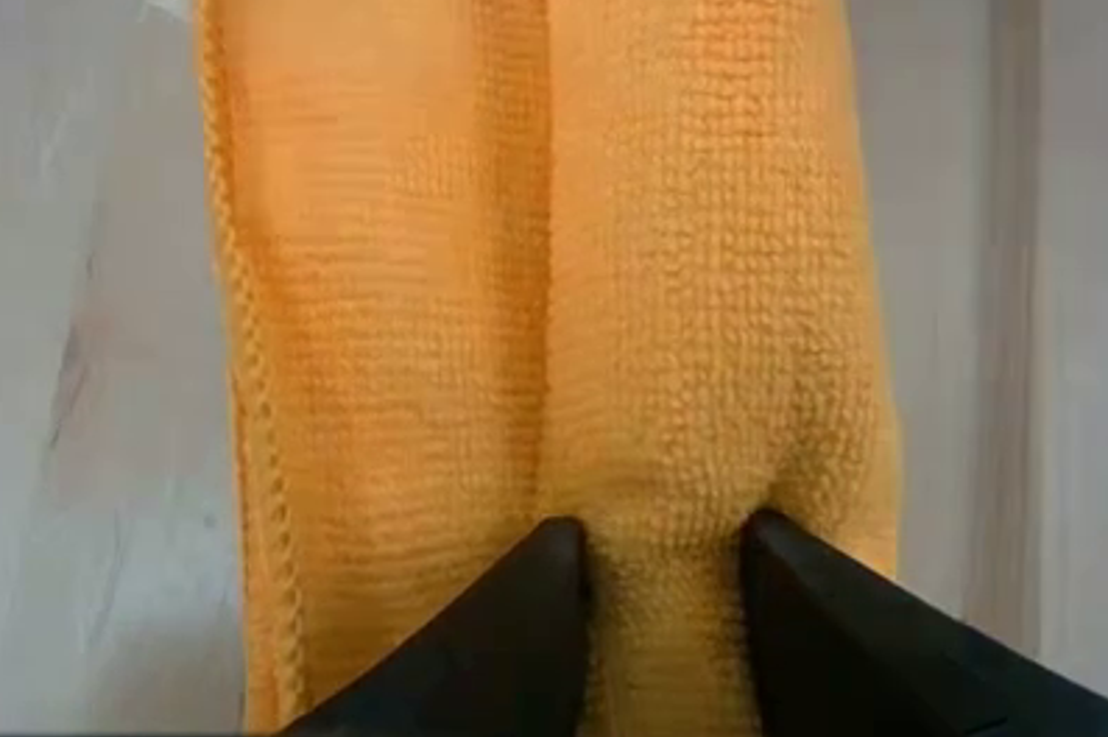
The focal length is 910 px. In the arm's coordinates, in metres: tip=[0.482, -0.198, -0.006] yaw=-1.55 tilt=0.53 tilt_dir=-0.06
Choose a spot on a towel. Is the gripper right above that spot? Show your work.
Towel: at (662, 509)
Going straight down, the gripper lands at: (652, 558)
Error right in the picture ≈ 0.000 m
Error up in the picture ≈ 0.006 m
Picture right, in the arm's axes = (cos(yaw), sin(yaw)) = (cos(-1.55), sin(-1.55)) = (0.021, -1.000)
Picture up, in the arm's axes = (-sin(yaw), cos(yaw)) = (1.000, 0.021)
Move = error right × picture right + error up × picture up = 0.000 × (0.021, -1.000) + 0.006 × (1.000, 0.021) = (0.006, 0.000) m
Goal = tip + move = (0.482, -0.198) + (0.006, 0.000) = (0.488, -0.198) m
Length of the move = √(0.006² + 0.000²) = 0.006 m
Lined up (within 0.02 m)? 0.006 < 0.02, so yes
